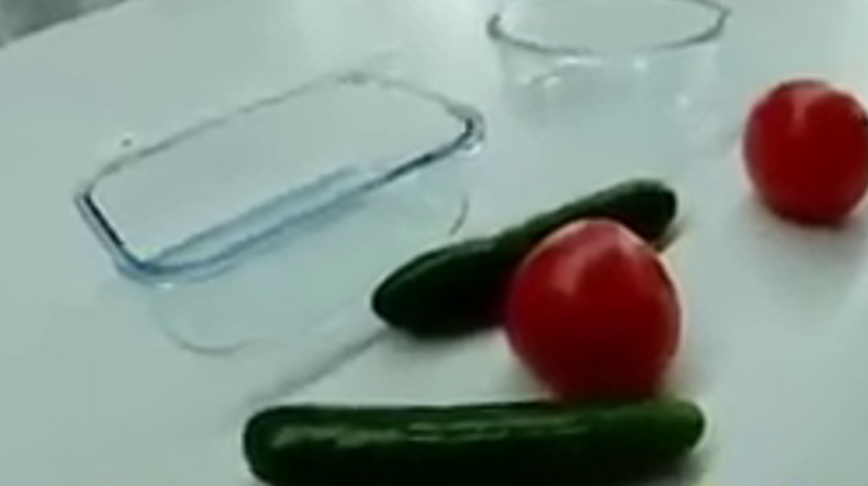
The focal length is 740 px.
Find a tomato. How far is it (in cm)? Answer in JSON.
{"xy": [593, 305], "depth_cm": 24.9}
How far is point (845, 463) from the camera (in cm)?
21.7
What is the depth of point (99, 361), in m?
0.320
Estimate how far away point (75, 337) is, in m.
0.338
